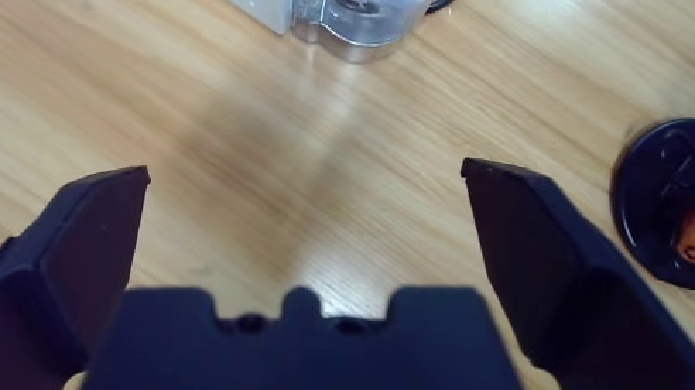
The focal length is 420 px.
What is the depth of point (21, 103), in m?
0.263
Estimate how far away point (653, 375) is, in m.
0.063
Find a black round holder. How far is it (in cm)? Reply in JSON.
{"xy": [678, 168], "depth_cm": 26.3}
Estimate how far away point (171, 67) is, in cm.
26.9
